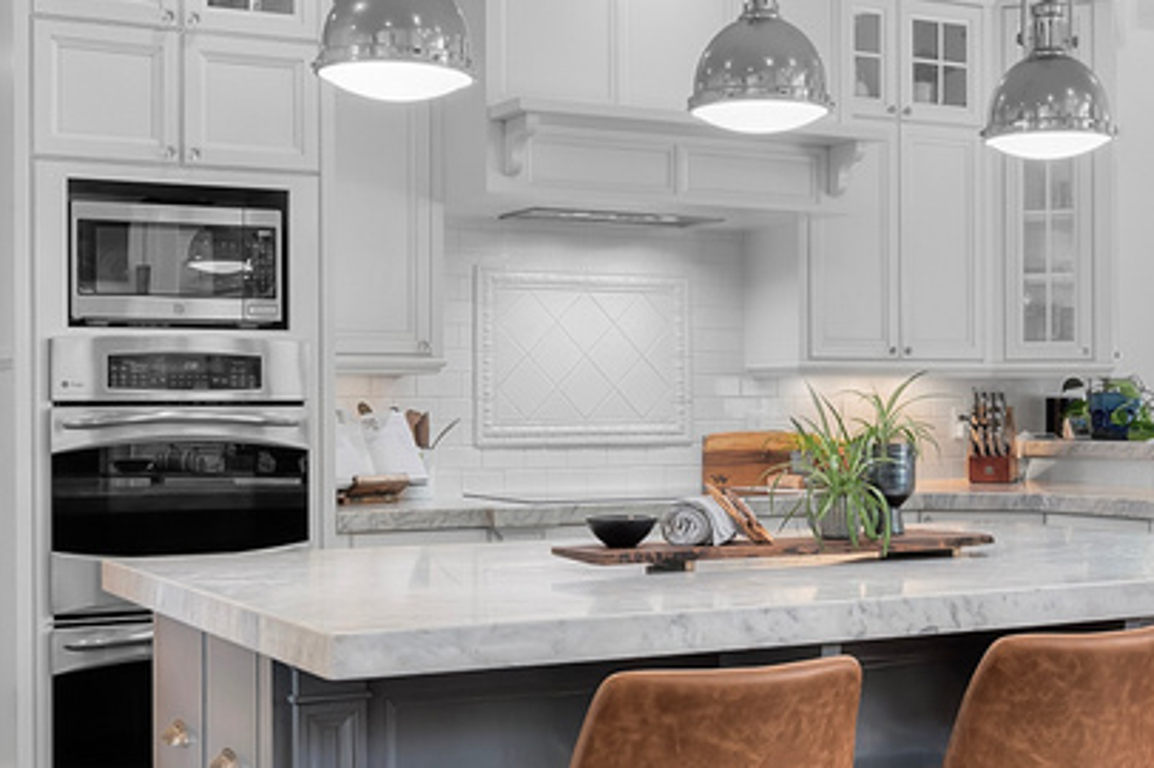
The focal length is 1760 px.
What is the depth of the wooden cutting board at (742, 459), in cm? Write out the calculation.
Endpoints: (701, 449), (796, 449)
Actual size ≈ 33.6 cm
Apparent size = 796 - 701 = 95 px
Depth = focal length × actual size / apparent size = 1760 × 33.6 / 95 = 622.5 cm
